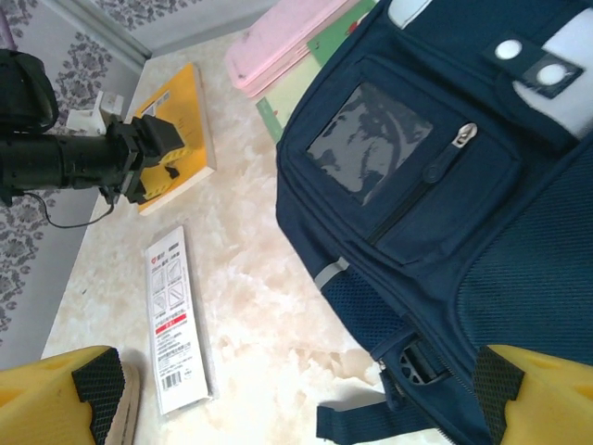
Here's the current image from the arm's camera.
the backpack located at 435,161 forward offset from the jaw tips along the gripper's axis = 17.5 cm
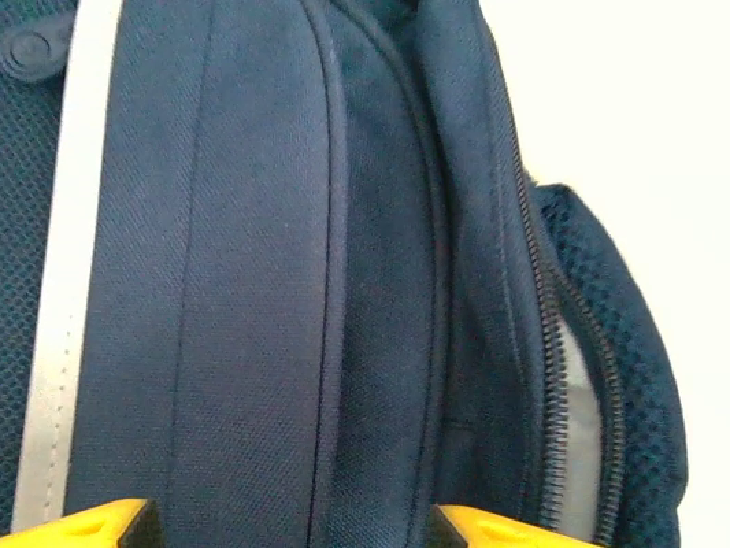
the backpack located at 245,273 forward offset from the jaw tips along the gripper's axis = 4.2 cm
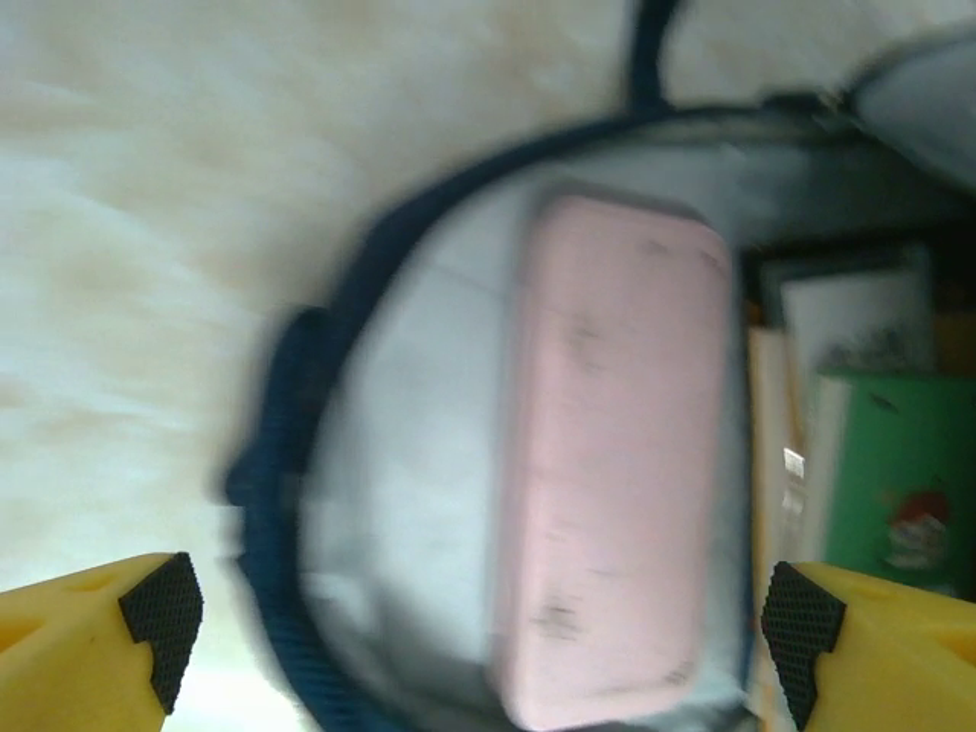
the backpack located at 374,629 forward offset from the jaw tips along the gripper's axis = 9.8 cm
